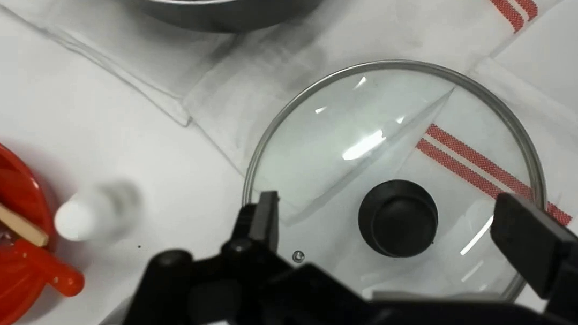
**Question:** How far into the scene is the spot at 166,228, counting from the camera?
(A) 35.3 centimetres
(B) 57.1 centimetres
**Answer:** (A) 35.3 centimetres

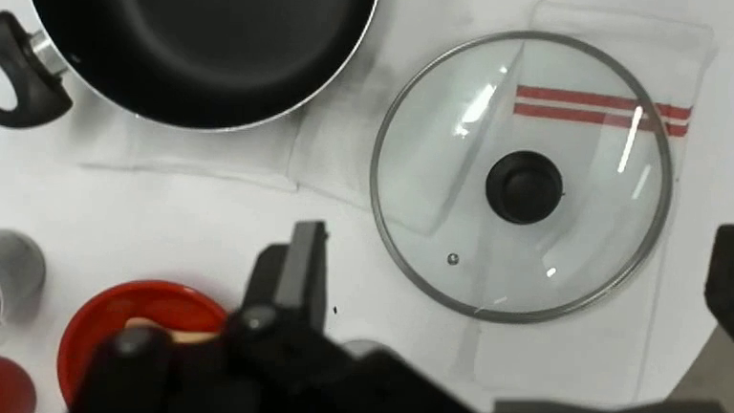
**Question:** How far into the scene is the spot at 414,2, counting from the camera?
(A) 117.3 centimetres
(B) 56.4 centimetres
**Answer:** (B) 56.4 centimetres

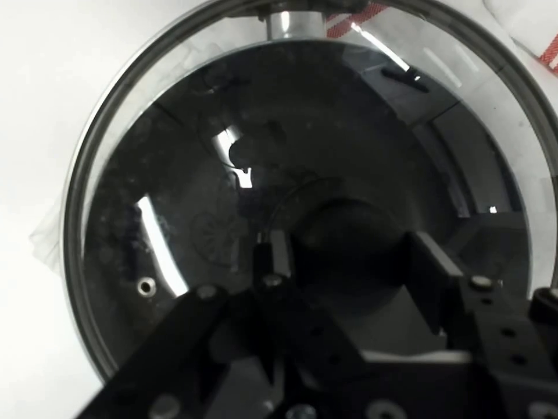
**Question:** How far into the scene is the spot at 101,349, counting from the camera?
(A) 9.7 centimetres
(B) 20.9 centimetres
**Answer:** (B) 20.9 centimetres

